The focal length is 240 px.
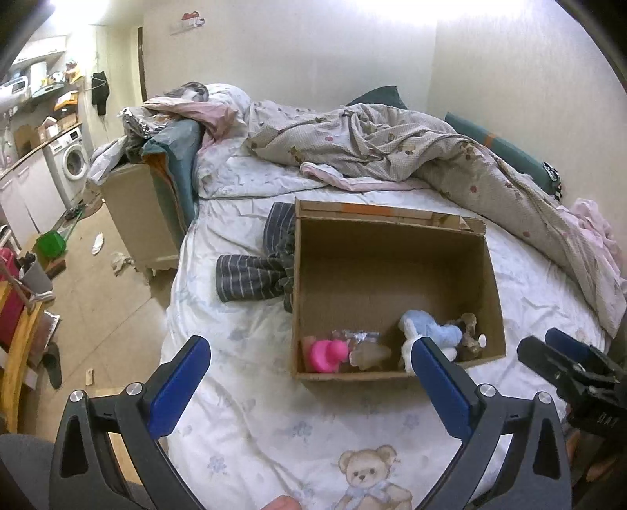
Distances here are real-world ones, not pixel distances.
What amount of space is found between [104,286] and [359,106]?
60.51 inches

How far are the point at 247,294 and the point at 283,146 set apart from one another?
57.9cm

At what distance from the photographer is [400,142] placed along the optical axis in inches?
27.41

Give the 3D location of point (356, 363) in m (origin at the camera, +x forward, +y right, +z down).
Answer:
(0.309, 0.063, 0.131)

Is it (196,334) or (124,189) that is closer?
(196,334)

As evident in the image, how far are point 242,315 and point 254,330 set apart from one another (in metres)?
0.034

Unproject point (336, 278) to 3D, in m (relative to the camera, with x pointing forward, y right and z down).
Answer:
(0.370, 0.040, 0.018)

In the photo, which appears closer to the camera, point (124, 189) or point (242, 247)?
point (242, 247)

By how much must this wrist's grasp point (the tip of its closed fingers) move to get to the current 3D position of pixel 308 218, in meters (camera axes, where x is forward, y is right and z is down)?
(0.157, -0.002, -0.093)

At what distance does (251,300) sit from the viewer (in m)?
0.385

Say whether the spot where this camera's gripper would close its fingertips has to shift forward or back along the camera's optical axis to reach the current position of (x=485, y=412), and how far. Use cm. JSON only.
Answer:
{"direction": "back", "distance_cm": 8.0}

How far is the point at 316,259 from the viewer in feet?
1.249

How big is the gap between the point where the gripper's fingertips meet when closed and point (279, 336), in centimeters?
22.7

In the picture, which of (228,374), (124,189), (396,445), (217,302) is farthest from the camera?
(124,189)

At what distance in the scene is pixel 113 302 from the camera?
0.890 meters

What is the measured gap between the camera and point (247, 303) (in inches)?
14.98

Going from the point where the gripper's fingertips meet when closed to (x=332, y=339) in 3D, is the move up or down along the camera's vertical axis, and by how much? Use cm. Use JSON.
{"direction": "down", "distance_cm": 6.7}

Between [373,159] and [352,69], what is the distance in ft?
3.792

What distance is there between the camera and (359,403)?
0.275 metres

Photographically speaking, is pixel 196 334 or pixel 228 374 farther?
pixel 196 334

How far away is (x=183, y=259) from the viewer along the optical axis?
1.473 feet

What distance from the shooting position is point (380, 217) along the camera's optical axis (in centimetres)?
46.9

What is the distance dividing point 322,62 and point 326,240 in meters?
1.615

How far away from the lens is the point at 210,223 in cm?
53.6

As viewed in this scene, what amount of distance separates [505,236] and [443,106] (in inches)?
55.93

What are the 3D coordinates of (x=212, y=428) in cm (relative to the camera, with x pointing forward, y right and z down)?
(23.6, -12.4, 20.3)

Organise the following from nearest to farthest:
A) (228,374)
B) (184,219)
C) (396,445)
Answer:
(396,445) < (228,374) < (184,219)
